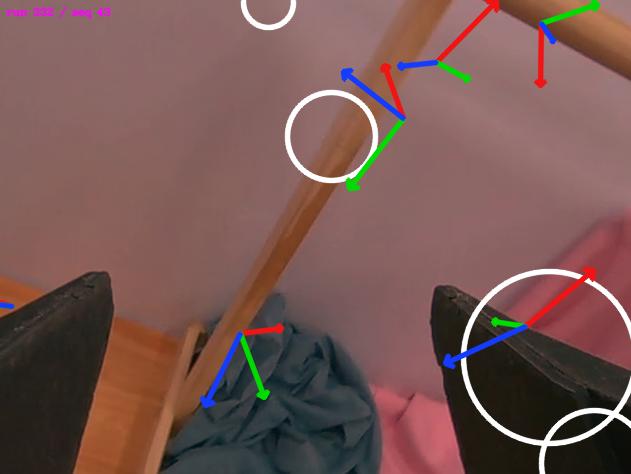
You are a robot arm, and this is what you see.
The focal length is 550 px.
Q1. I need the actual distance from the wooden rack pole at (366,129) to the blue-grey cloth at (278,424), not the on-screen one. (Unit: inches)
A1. Roughly 15.0 in.

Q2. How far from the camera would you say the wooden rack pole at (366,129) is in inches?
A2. 15.1 in from the camera.

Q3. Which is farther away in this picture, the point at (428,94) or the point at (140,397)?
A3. My answer is the point at (140,397).

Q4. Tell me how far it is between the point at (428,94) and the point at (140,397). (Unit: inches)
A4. Somewhere around 18.5 in.

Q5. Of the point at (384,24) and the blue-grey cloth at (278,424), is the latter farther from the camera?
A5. Yes.

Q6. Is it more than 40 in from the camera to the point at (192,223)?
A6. No.

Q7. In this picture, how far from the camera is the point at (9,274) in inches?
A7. 26.3 in from the camera.

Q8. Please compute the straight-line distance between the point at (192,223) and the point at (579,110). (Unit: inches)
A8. They're about 16.3 in apart.

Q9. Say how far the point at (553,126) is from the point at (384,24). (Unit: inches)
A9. Looks like 7.9 in.

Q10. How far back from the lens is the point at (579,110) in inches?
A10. Looks like 21.1 in.

